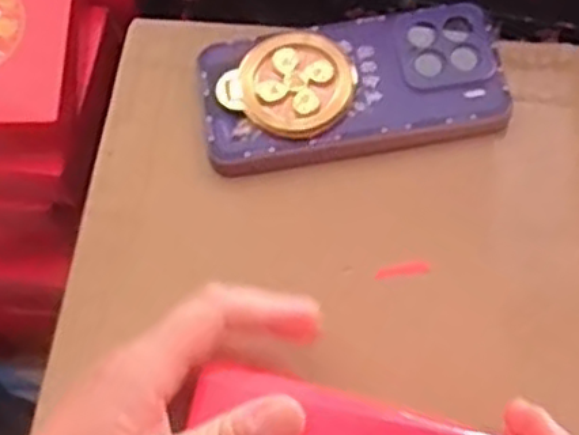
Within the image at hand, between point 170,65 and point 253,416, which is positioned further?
point 170,65

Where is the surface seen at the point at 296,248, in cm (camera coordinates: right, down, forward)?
(0.4, 1.4, 39.4)

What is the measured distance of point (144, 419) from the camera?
11.27 inches

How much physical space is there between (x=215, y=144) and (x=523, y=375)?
0.597ft

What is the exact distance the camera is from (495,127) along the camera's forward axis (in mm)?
412

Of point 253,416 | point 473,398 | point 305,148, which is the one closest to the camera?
point 253,416

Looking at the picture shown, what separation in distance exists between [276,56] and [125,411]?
208 mm

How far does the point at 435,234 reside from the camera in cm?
39.8

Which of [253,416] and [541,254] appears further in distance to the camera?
[541,254]

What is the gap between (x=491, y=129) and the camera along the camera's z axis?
412 millimetres

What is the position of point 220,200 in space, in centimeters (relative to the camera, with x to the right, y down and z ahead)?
(-3.3, -0.8, 40.8)

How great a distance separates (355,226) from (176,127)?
106 millimetres

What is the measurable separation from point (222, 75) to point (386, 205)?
4.13 inches

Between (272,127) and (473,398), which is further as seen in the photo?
(272,127)

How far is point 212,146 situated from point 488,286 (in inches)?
5.88

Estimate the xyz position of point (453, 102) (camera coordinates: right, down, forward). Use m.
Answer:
(0.081, -0.057, 0.412)

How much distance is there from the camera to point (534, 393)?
1.188 ft

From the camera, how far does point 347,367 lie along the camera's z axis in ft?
1.193

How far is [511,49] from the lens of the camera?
16.96 inches

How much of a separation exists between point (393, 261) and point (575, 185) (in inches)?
3.96

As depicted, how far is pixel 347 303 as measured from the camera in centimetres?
37.9

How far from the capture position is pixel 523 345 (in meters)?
0.372

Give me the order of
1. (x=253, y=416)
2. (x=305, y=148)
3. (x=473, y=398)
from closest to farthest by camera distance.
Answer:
(x=253, y=416) → (x=473, y=398) → (x=305, y=148)
